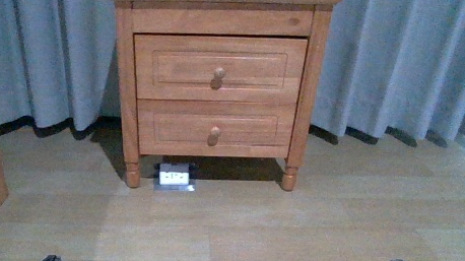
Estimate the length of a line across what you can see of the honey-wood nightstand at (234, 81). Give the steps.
Physical size ≈ 43.2 cm
Endpoints: (120, 79), (317, 83)
Size in the image = √((317 − 120)² + (83 − 79)²) = 197 px
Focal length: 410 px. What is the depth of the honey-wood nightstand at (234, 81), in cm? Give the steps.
Distance from the camera = focal length × physical size / size in the image = 410 × 43.2 / 197 = 89.9 cm
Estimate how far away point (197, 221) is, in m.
0.973
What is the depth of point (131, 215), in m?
0.988
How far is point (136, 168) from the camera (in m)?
1.021
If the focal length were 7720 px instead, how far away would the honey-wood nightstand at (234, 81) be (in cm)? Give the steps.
Distance from the camera = focal length × physical size / size in the image = 7720 × 43.2 / 197 = 1692.9 cm
